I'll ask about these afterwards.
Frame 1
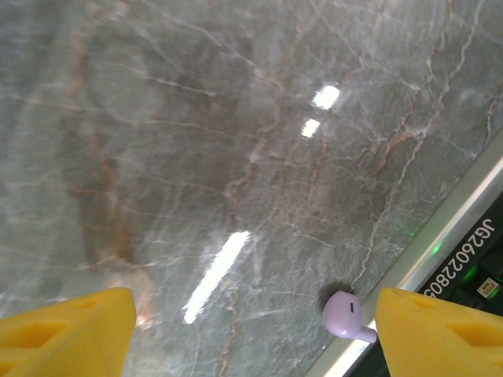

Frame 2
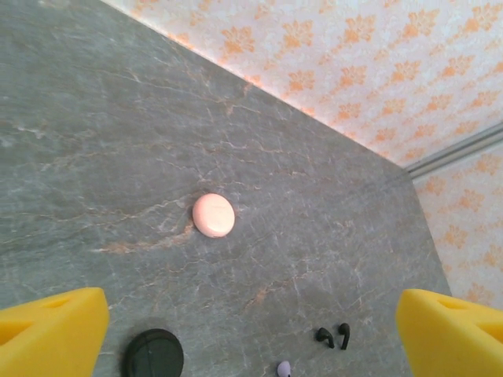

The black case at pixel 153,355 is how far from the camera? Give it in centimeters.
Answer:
24.0 cm
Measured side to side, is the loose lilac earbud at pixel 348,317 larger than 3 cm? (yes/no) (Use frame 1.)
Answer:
No
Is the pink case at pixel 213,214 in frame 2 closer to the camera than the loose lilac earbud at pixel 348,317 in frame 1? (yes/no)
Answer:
No
